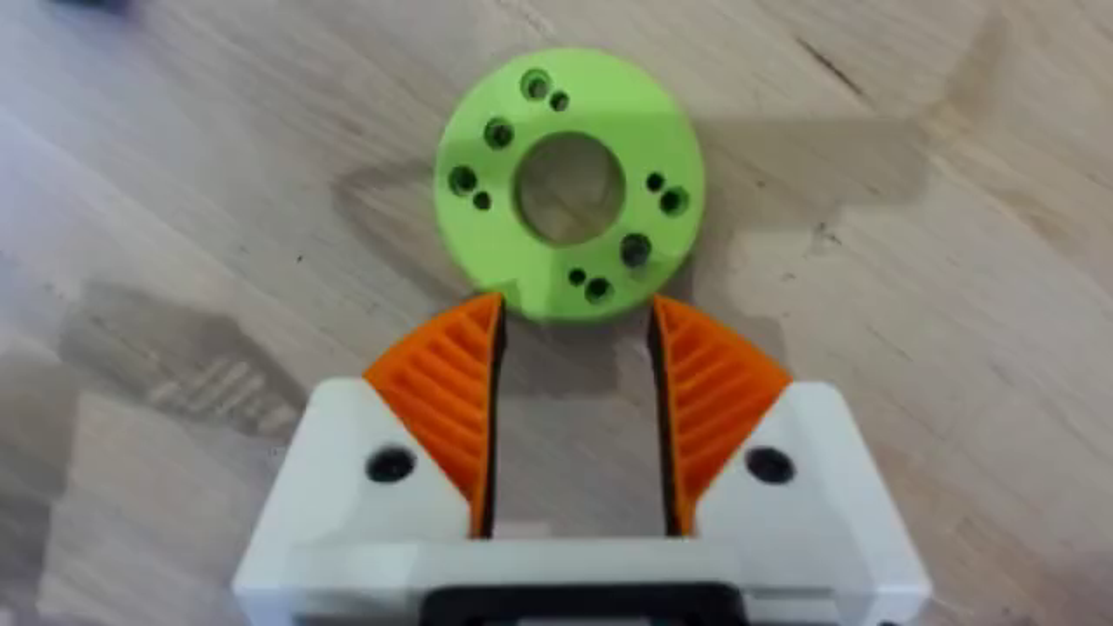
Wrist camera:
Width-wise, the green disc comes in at 3.4 in.
